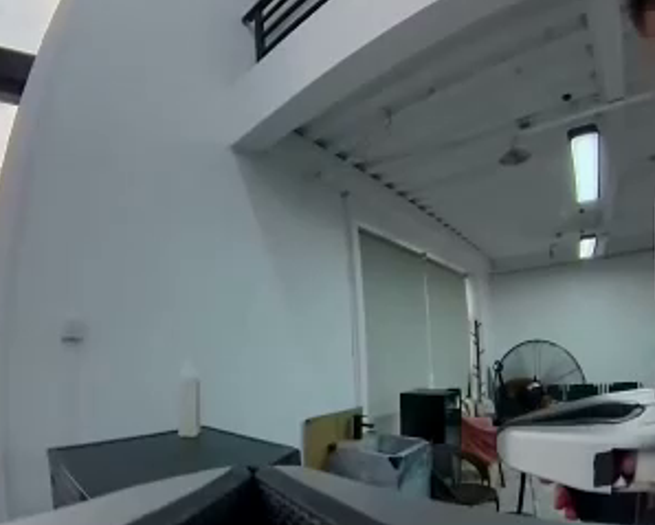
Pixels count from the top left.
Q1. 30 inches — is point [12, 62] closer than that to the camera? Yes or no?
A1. no

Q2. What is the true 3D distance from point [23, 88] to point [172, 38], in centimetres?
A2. 94.3 centimetres

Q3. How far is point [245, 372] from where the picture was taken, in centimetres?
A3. 166.2 centimetres

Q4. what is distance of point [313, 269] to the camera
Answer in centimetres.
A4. 227.5 centimetres

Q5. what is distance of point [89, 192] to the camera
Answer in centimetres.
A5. 122.2 centimetres

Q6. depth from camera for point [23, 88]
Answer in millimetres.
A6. 1221 millimetres

